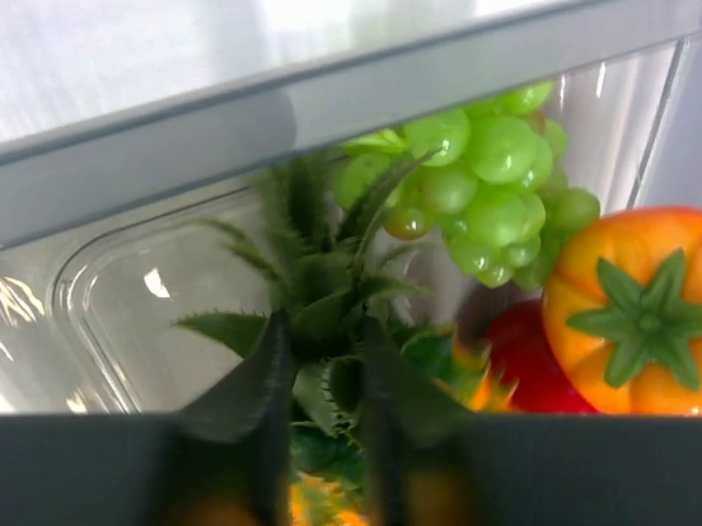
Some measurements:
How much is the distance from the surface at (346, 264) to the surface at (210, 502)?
around 8.8 centimetres
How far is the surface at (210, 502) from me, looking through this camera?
around 4.9 centimetres
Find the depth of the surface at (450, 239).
around 17.9 centimetres
